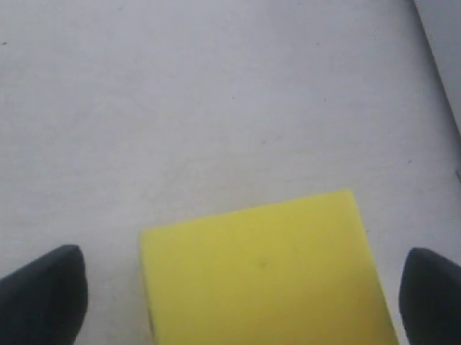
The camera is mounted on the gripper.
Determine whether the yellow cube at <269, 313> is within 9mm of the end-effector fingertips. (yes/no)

no

